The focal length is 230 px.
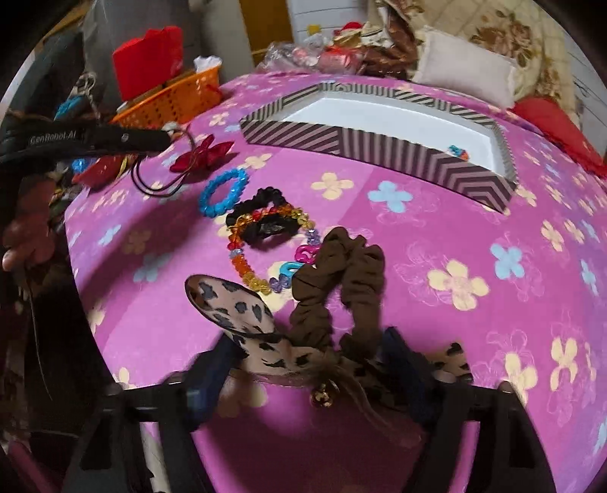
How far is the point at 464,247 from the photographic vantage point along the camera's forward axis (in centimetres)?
14.6

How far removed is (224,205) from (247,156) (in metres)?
0.104

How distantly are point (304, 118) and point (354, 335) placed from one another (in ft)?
1.112

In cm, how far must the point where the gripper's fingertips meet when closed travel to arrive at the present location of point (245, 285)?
5.4

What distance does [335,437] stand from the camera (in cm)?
9.5

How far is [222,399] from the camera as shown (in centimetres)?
11.2

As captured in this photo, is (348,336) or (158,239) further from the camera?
(158,239)

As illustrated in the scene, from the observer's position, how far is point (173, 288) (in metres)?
0.161

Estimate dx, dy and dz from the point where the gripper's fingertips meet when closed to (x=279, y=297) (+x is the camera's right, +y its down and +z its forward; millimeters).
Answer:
(-17, -19, 16)

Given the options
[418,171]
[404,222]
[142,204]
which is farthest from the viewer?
[142,204]

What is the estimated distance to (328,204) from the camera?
0.188 m

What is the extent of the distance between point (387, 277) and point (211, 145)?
0.332 metres

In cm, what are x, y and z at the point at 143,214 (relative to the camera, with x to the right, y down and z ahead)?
(-20.0, -6.7, 23.2)

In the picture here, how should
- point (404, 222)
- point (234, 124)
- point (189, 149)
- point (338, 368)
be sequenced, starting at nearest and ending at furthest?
point (338, 368) < point (404, 222) < point (189, 149) < point (234, 124)

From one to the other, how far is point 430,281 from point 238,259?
0.131 m

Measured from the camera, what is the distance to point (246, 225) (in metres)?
0.173

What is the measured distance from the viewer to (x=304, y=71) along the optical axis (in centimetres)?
64.5

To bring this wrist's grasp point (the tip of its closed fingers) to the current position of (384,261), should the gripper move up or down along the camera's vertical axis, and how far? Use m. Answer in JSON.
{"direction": "up", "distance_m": 0.041}

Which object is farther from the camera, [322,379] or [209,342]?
[209,342]

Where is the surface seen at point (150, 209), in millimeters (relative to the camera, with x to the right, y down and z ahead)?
(-189, -73, 234)

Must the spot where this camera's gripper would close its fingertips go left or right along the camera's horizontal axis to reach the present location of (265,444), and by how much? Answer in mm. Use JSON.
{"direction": "left", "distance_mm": 22}

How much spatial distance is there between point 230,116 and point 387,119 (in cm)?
29.3

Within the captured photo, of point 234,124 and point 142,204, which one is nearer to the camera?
point 142,204

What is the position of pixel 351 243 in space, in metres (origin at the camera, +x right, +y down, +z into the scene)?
(0.027, -0.016, 0.137)

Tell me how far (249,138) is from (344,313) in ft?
0.871

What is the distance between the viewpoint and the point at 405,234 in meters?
0.160

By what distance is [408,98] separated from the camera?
0.950 feet
